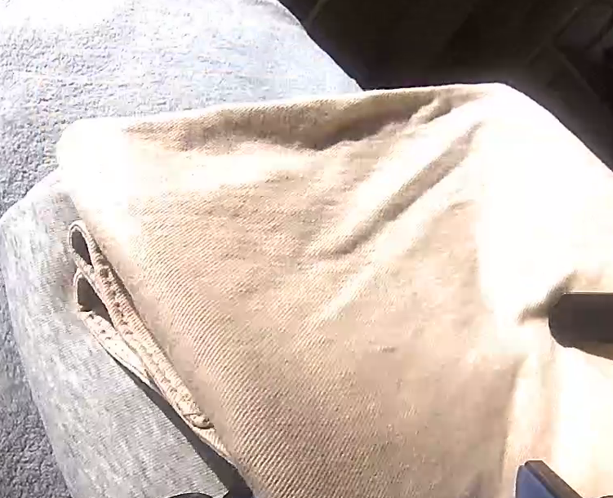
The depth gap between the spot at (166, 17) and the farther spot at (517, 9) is 28.8 in.
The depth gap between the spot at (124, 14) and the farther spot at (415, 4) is 31.6 in.
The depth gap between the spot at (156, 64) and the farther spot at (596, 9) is 27.1 in.
